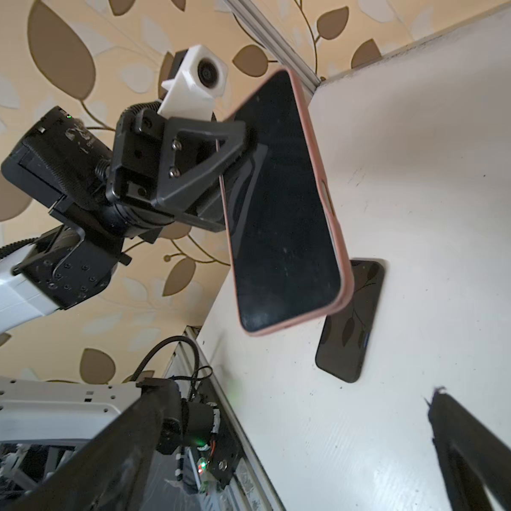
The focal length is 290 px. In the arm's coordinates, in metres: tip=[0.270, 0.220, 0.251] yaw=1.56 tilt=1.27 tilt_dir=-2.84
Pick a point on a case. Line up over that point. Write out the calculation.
Case: at (346, 281)
Where the gripper would land: (501, 456)
Offset right in the image ≈ 0.010 m, after correcting for the viewing angle (in raw pixels, the point is left of the landing spot)
Offset up in the image ≈ 0.056 m
Image right, in the arm's axes = (cos(yaw), sin(yaw)) = (cos(1.56), sin(1.56)) = (0.011, 1.000)
Image up, in the arm's axes = (-sin(yaw), cos(yaw)) = (-1.000, 0.011)
Move = offset right * image right + offset up * image up = 0.010 * (0.011, 1.000) + 0.056 * (-1.000, 0.011) = (-0.056, 0.011) m
Goal = tip + move = (0.270, 0.220) + (-0.056, 0.011) = (0.214, 0.231) m
Length of the move = sqrt((-0.056)^2 + 0.011^2) = 0.057 m
Lined up before the move (within 0.02 m)? 0.057 >= 0.02, so no
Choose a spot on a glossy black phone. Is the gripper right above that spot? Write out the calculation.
Glossy black phone: at (357, 322)
Where the gripper would land: (501, 456)
Offset right in the image ≈ -0.109 m
Offset up in the image ≈ 0.143 m
Image right, in the arm's axes = (cos(yaw), sin(yaw)) = (cos(1.56), sin(1.56)) = (0.011, 1.000)
Image up, in the arm's axes = (-sin(yaw), cos(yaw)) = (-1.000, 0.011)
Move = offset right * image right + offset up * image up = -0.109 * (0.011, 1.000) + 0.143 * (-1.000, 0.011) = (-0.144, -0.107) m
Goal = tip + move = (0.270, 0.220) + (-0.144, -0.107) = (0.126, 0.113) m
Length of the move = sqrt((-0.144)^2 + (-0.107)^2) = 0.179 m
Lined up (within 0.02 m)? 0.179 >= 0.02, so no
